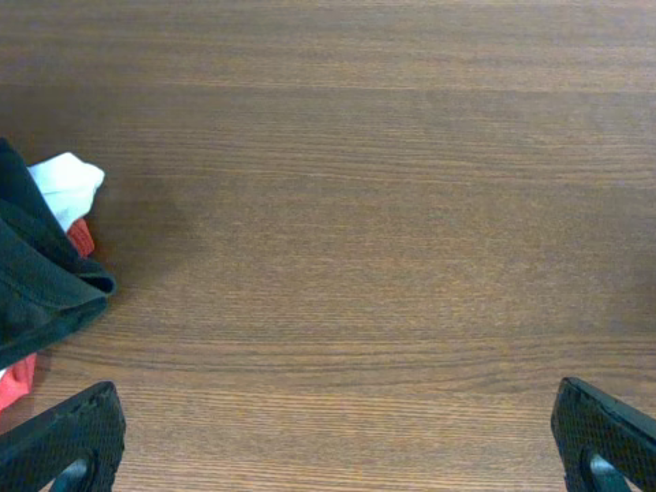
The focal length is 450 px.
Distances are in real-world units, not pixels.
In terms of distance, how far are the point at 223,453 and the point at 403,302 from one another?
16.2 cm

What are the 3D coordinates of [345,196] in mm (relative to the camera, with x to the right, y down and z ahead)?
(15, -42, 374)

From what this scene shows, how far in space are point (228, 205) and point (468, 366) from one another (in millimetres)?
227

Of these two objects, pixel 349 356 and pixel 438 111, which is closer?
pixel 349 356

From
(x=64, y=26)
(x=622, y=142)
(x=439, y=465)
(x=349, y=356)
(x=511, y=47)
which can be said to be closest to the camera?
(x=439, y=465)

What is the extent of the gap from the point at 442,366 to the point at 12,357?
28.6cm

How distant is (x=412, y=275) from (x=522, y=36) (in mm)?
292

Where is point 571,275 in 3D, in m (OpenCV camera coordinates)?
(0.189, 0.023, 0.336)

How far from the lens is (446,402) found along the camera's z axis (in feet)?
0.986

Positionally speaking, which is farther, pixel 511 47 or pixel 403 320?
pixel 511 47

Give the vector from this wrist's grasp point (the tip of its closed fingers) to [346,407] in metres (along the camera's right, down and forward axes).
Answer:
(0.011, 0.077, 0.207)

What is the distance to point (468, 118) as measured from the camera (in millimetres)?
404

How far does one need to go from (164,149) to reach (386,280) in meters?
0.232

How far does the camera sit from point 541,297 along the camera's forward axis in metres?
0.329

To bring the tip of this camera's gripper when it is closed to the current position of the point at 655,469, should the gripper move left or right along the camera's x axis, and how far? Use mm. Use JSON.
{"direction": "right", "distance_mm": 47}

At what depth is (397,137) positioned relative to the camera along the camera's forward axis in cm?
39.8

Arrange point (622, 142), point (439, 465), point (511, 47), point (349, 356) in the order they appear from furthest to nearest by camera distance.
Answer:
point (511, 47) → point (622, 142) → point (349, 356) → point (439, 465)

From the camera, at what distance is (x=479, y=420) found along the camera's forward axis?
295 mm

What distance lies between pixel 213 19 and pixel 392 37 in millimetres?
191

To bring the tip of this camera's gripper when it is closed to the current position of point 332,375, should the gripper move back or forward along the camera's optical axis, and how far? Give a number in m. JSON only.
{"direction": "forward", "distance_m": 0.217}

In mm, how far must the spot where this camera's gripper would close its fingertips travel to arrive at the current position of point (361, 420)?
221

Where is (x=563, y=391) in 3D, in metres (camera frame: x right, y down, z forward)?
(0.049, 0.031, 0.091)

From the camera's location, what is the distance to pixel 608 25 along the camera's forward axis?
1.466 ft

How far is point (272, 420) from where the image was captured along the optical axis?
0.989ft

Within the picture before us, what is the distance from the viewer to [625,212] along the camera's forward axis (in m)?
0.356

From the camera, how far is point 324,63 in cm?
44.0

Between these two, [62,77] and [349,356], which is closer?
[349,356]
